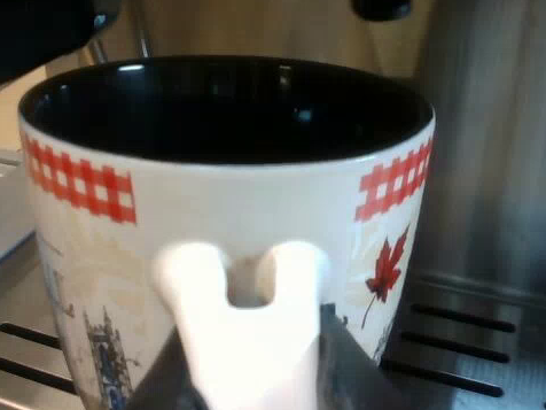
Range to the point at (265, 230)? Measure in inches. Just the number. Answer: 4.5
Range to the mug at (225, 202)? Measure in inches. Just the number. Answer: 4.3
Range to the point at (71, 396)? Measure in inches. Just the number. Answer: 9.2
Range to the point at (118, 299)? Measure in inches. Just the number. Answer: 4.9
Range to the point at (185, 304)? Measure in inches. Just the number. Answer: 4.0
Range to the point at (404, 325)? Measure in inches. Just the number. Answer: 10.6
